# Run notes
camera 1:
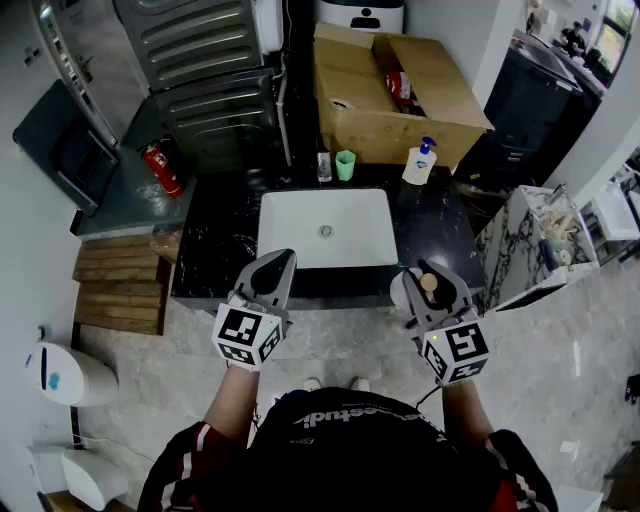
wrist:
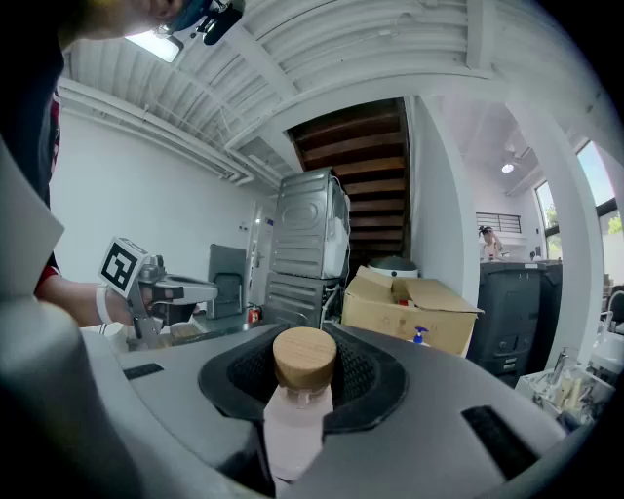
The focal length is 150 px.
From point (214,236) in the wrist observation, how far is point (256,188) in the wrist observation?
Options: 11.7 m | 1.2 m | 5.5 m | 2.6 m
1.2 m

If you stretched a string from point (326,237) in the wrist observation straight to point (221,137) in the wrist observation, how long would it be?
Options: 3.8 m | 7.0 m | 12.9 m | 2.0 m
2.0 m

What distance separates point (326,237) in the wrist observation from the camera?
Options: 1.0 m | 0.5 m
1.0 m

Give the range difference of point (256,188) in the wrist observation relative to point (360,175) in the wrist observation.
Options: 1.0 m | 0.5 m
1.0 m

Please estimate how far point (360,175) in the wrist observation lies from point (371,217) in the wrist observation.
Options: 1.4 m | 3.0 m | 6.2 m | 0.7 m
0.7 m

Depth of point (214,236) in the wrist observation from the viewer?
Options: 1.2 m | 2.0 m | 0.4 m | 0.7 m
2.0 m

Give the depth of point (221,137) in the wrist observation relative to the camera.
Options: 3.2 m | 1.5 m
1.5 m

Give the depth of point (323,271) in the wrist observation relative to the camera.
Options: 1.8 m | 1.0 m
1.0 m

